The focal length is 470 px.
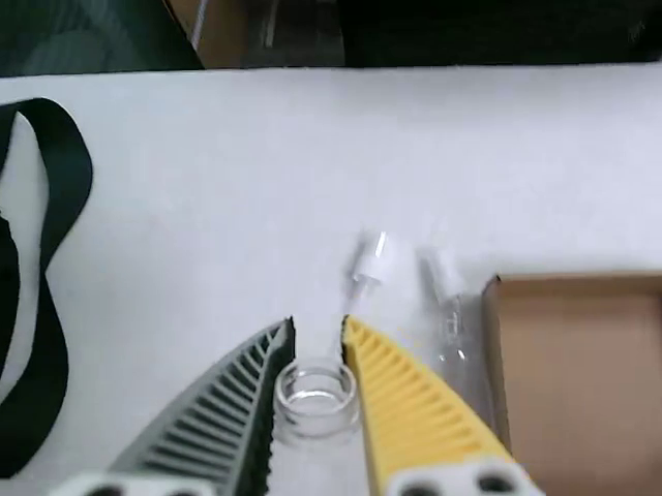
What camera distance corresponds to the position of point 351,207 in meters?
0.37

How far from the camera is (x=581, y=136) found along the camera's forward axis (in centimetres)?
36.8

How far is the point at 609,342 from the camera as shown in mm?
327

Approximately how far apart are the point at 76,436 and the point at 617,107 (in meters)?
0.47

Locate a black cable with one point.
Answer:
(40,270)

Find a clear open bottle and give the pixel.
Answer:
(316, 398)

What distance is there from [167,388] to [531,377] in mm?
254

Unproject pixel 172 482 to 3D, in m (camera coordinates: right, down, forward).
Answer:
(-0.024, 0.038, 0.076)

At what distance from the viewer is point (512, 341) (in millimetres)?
326

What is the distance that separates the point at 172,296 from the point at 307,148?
161mm

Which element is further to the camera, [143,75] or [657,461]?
[143,75]

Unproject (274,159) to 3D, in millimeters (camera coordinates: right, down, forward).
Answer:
(-40, -71, 389)

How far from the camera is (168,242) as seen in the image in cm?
37.0

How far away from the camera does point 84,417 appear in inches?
13.08

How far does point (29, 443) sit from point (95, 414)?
45 mm

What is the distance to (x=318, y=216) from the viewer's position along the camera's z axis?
0.37 meters

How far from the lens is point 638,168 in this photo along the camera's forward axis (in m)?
0.36
